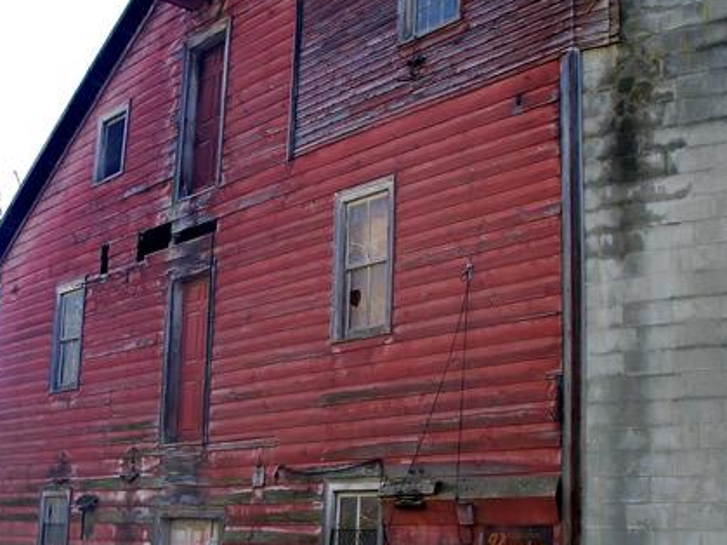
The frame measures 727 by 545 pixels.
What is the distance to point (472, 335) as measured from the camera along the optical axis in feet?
37.0

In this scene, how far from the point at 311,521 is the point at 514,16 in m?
5.93

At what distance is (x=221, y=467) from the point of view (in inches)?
569

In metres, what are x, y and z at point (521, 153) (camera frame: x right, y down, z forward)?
(1.53, -1.15, 11.19)

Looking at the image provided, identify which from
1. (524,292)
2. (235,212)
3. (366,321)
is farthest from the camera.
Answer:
(235,212)

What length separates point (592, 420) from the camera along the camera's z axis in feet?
32.7

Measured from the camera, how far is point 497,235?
444 inches

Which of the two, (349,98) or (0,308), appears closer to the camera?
(349,98)

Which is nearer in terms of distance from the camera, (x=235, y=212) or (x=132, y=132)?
(x=235, y=212)

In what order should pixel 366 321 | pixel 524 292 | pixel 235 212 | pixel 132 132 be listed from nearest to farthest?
pixel 524 292 → pixel 366 321 → pixel 235 212 → pixel 132 132

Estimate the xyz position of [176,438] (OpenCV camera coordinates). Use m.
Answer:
(-2.62, 2.32, 15.69)

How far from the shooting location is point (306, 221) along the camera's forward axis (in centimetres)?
1383

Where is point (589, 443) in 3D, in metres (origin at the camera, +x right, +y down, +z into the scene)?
(1.96, 1.49, 9.94)

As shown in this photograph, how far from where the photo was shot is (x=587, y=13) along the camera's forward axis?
10891mm

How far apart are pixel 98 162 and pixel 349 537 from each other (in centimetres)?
913

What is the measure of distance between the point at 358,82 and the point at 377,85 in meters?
0.40

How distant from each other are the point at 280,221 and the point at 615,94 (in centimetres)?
511

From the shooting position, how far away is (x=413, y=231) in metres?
12.3

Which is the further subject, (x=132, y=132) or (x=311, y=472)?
(x=132, y=132)

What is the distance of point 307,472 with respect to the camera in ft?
42.5

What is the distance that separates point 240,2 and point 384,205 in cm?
489

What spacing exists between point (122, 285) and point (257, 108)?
403cm

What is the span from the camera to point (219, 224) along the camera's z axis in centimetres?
1548
